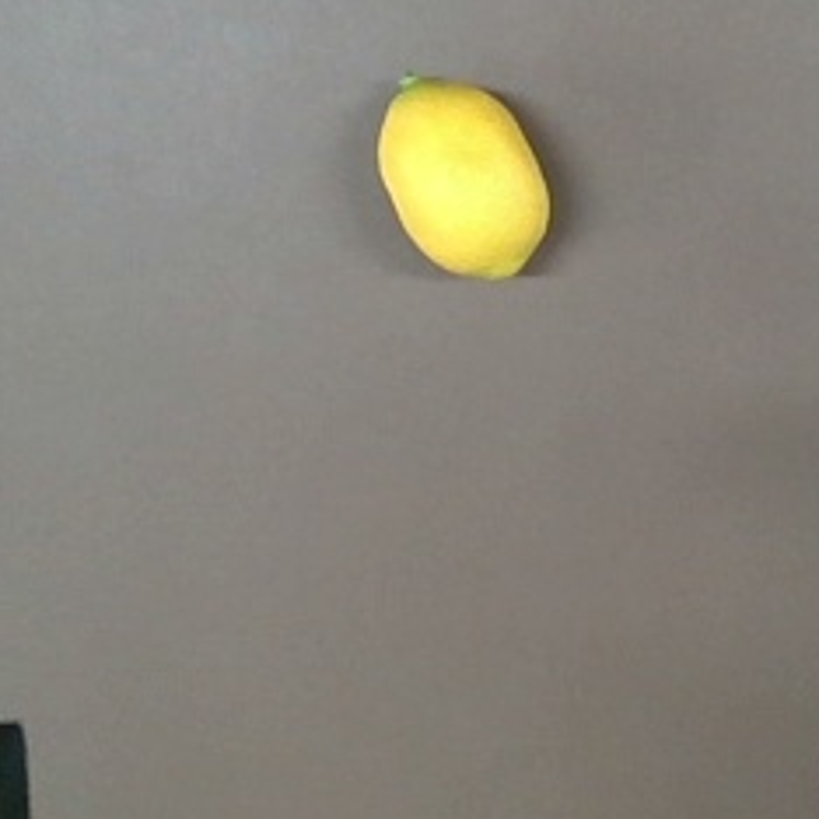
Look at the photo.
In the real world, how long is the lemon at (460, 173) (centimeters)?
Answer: approx. 9.1 centimetres
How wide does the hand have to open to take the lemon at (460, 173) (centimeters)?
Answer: approx. 6.0 centimetres
